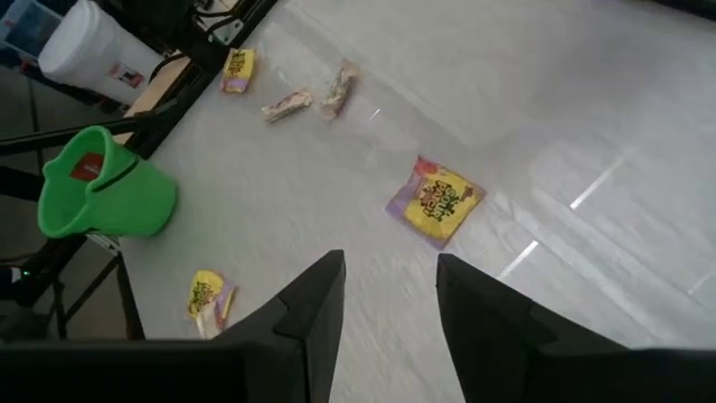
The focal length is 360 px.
**Question:** How far are the fingers' ends from the yellow packet at 435,202 (inches)?
**Answer:** 10.9

